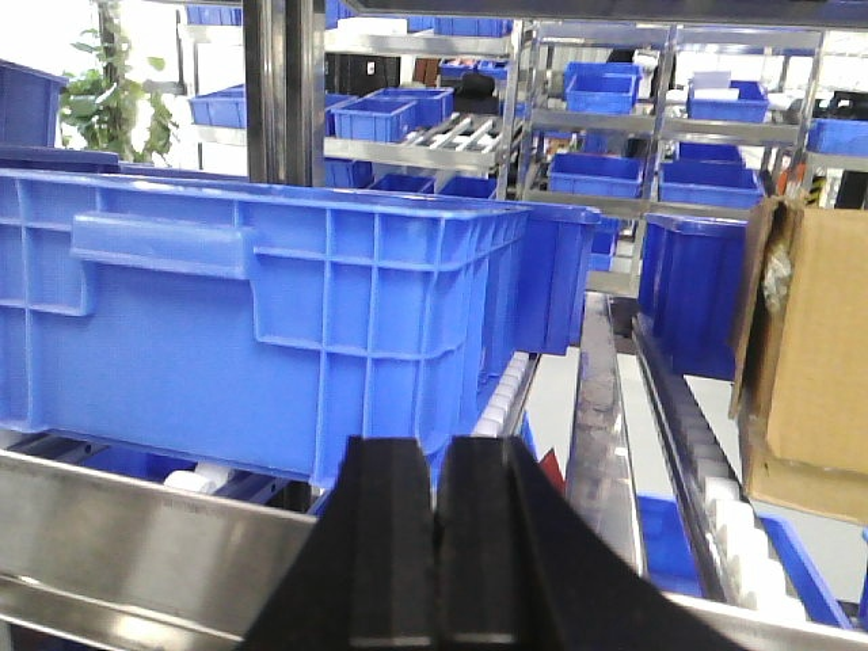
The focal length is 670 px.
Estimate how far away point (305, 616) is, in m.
0.07
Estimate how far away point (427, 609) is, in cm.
7.5
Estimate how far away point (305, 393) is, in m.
0.38
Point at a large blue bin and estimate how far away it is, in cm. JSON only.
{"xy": [692, 267], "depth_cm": 73.6}
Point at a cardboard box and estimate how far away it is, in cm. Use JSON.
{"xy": [800, 335], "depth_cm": 41.3}
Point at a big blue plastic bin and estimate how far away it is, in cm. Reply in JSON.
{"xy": [233, 324], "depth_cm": 37.9}
